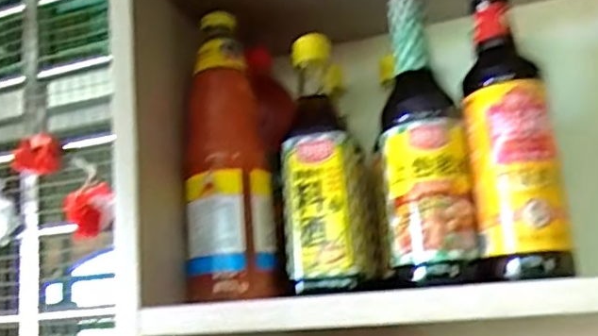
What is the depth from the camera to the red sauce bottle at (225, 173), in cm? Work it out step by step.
Opposite edges: (225, 11), (230, 300)
Actual span across the line of sight ≈ 26.3 cm
Span in pixels = √((230 − 225)² + (300 − 11)²) = 289 px
Focal length ≈ 580 px
Distance from the camera = focal length × actual span / span in pixels = 580 × 26.3 / 289 = 52.8 cm
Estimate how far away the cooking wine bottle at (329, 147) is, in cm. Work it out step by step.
Opposite edges: (316, 32), (332, 292)
Actual span across the line of sight ≈ 23.2 cm
Span in pixels = √((332 − 316)² + (292 − 32)²) = 260 px
Distance from the camera = focal length × actual span / span in pixels = 580 × 23.2 / 260 = 51.8 cm
